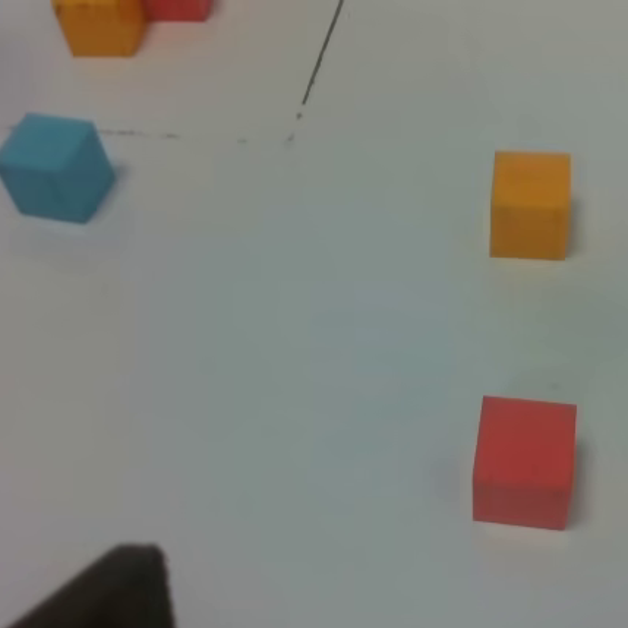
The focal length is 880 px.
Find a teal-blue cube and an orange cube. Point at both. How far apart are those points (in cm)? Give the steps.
Teal-blue cube: at (53, 167), depth: about 42.6 cm
Orange cube: at (530, 208), depth: about 41.0 cm
Offset across the image: about 22.8 cm
Depth offset = 42.6 - 41.0 = 1.6 cm
Distance = sqrt(offset across the image^2 + depth offset^2) = sqrt(22.8^2 + 1.6^2) = 22.9 cm
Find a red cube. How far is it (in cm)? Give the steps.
Location: (524, 460)
Opposite edges: (518, 524), (531, 402)
Size in the image = sqrt((531 - 518)^2 + (524 - 402)^2) = 123 px
Physical size: about 4.9 cm
Distance = focal length * physical size / size in the image = 880 * 4.9 / 123 = 35.1 cm
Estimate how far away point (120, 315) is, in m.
0.419
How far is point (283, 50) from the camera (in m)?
0.538
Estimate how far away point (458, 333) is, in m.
0.411
